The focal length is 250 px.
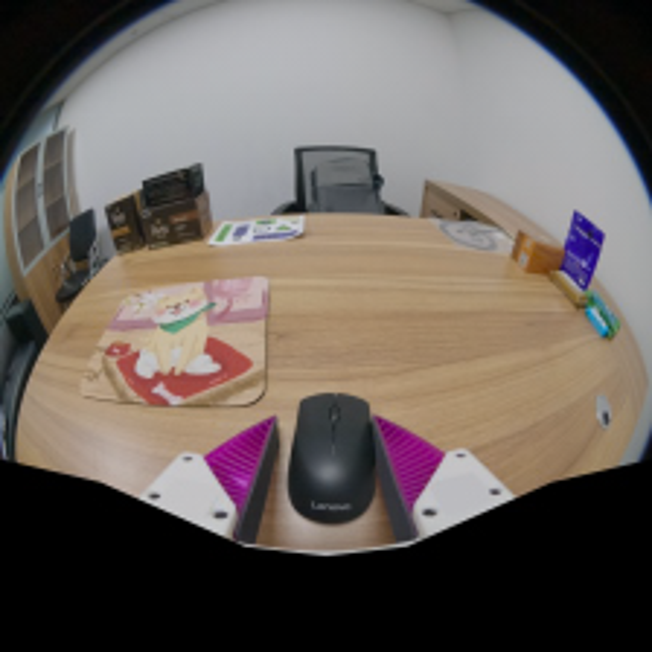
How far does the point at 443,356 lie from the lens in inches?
10.05

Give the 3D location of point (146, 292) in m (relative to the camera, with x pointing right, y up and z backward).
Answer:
(-0.292, 0.053, -0.336)

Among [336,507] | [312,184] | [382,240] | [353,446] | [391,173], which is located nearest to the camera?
[336,507]

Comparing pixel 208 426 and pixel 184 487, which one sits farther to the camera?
pixel 208 426

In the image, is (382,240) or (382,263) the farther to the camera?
(382,240)

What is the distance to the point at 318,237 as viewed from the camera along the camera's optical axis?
47.2 centimetres

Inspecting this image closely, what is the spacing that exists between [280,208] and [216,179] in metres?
0.786

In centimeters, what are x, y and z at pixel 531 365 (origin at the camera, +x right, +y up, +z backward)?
(25.9, -5.1, -24.0)

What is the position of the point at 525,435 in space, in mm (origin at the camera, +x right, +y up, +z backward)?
(199, -111, -175)

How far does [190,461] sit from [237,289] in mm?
274

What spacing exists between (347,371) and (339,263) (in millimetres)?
207

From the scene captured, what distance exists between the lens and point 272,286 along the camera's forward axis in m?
0.344

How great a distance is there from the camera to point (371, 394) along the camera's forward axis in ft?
0.730

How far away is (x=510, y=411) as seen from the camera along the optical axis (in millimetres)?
197

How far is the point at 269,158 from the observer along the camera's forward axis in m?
1.358

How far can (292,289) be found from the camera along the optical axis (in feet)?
1.112

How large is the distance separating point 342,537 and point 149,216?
0.623 metres

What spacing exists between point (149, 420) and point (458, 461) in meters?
0.250

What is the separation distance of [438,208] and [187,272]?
1.185m

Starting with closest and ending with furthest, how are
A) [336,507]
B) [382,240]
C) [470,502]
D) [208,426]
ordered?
1. [470,502]
2. [336,507]
3. [208,426]
4. [382,240]

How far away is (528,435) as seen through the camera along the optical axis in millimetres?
174

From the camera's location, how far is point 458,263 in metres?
0.414

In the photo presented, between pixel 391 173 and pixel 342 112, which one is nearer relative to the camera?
pixel 342 112
